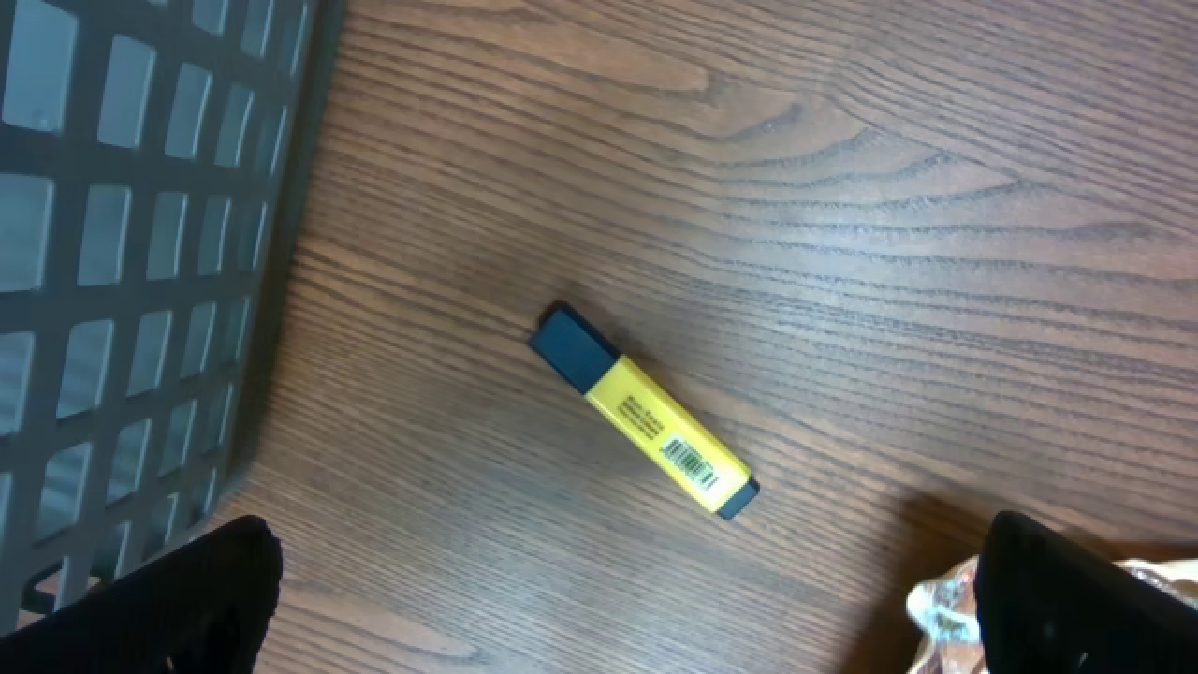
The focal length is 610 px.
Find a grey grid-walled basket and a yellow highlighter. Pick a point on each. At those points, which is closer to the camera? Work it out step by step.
Grey grid-walled basket: at (163, 90), depth ≈ 15.5 cm
Yellow highlighter: at (592, 366), depth ≈ 25.1 cm
Comparison: 15.5 < 25.1
Answer: grey grid-walled basket
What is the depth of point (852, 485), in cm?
26.5
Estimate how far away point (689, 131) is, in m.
0.252
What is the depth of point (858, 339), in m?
0.256
